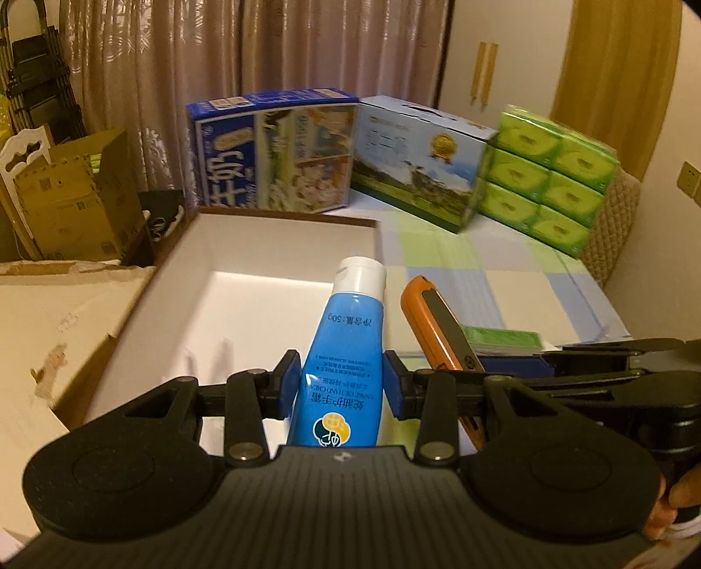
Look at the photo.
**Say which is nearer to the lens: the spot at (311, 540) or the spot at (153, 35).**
spot at (311, 540)

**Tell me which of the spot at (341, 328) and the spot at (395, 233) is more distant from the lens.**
spot at (395, 233)

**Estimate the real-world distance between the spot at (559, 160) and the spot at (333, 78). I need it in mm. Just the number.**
1069

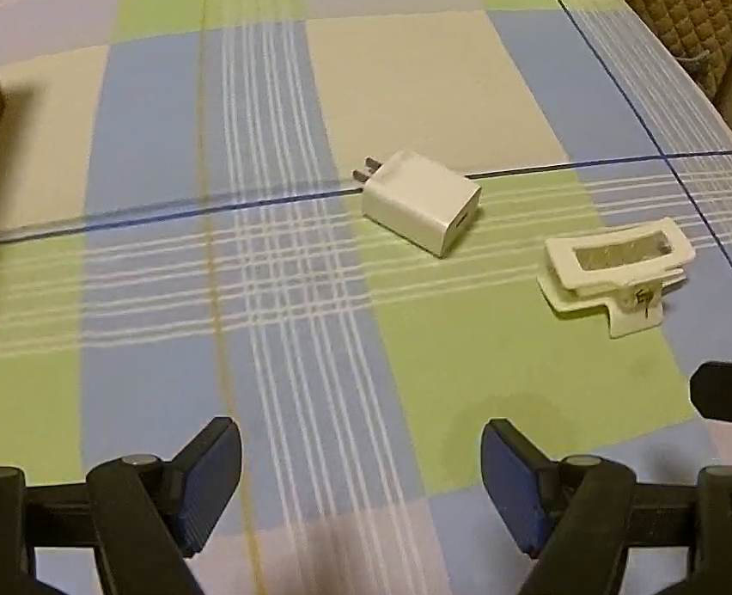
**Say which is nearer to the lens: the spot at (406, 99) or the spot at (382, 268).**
spot at (382, 268)

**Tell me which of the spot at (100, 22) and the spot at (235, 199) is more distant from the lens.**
spot at (100, 22)

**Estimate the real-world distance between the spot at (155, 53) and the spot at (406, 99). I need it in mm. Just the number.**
182

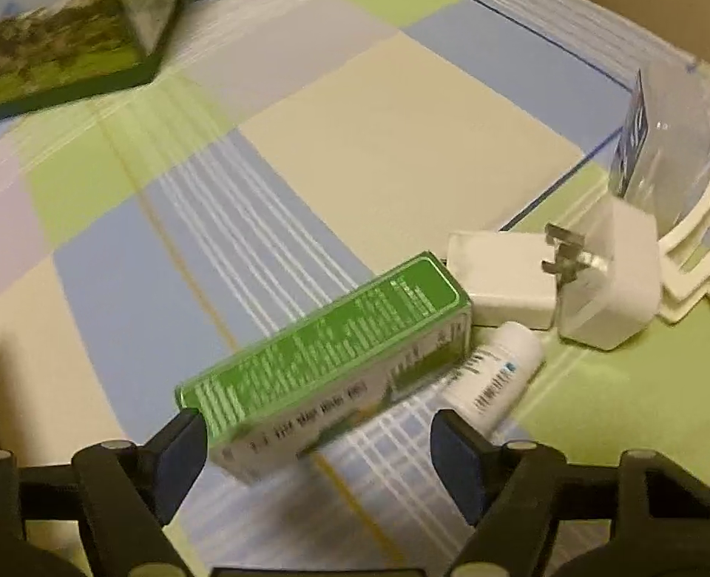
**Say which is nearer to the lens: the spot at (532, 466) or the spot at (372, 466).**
spot at (532, 466)

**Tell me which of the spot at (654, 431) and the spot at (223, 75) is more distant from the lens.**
spot at (223, 75)

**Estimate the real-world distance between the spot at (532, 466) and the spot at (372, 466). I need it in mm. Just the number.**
142

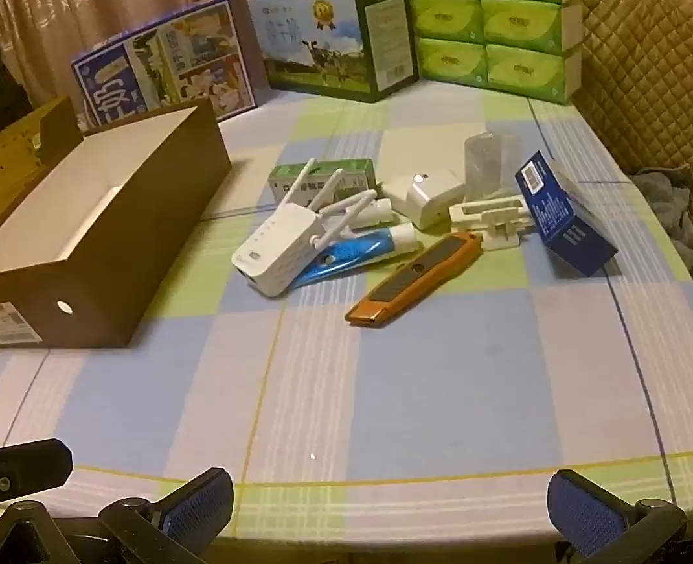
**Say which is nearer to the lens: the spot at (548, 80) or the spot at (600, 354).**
spot at (600, 354)

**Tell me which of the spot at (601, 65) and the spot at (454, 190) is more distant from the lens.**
spot at (601, 65)

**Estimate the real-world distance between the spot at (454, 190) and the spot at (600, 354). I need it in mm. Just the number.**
216

